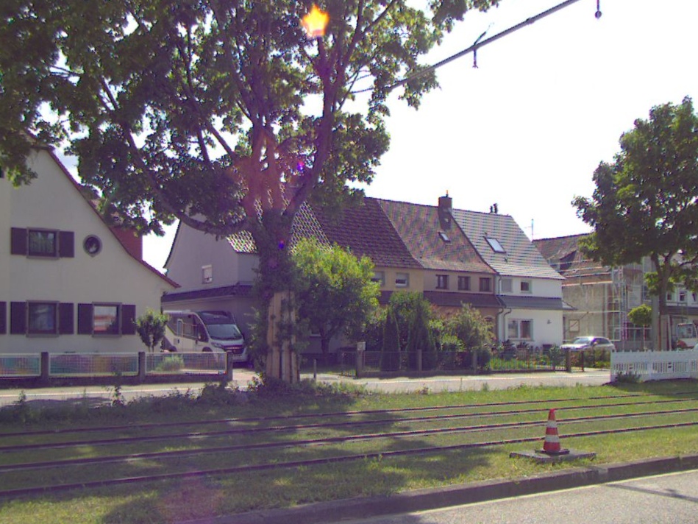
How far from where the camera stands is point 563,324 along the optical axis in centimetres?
5867

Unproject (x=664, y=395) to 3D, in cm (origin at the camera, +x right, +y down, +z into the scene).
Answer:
(762, 318, 1859)

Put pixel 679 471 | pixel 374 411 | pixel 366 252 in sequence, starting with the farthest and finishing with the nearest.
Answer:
1. pixel 366 252
2. pixel 374 411
3. pixel 679 471

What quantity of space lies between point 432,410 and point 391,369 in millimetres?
15686

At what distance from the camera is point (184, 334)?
35.3 m

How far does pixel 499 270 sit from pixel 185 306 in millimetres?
22824

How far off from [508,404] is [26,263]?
64.3ft

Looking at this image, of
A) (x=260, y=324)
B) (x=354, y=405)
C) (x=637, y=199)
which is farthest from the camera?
(x=637, y=199)

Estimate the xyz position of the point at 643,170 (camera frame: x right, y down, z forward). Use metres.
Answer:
(10.20, -2.99, 27.24)

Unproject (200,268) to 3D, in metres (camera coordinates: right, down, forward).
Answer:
(-8.45, 0.36, 40.42)

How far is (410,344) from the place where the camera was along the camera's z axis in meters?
31.2

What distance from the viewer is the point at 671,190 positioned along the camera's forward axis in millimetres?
29396

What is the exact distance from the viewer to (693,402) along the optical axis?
55.5 ft

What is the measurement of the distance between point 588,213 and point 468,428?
1869cm

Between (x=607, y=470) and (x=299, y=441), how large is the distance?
3.98 metres

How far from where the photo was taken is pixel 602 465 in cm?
857

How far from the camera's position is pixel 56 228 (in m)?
27.7

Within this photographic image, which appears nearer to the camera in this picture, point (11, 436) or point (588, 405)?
point (11, 436)

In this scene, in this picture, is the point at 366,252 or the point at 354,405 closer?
the point at 354,405

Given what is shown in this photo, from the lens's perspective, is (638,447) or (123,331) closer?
(638,447)

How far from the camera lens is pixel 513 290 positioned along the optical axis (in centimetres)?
5007

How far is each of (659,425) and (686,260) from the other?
61.3ft

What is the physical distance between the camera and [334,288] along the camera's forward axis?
34.6 metres
